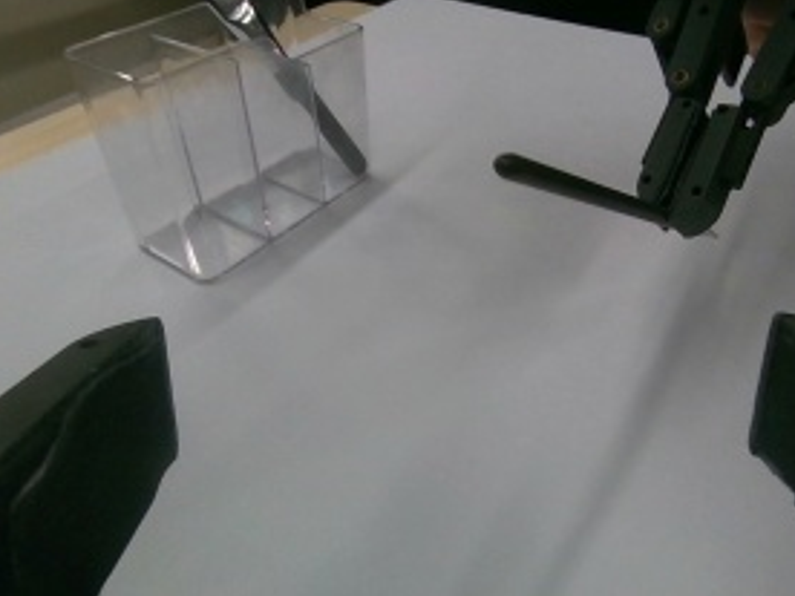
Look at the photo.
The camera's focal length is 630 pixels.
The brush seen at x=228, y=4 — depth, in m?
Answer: Approx. 0.302 m
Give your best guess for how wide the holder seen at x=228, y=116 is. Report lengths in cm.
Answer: Approx. 13.2 cm
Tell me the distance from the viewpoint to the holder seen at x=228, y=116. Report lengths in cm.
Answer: Approx. 26.7 cm
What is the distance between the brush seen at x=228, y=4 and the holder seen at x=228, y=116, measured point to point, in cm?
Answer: Approx. 7.5 cm
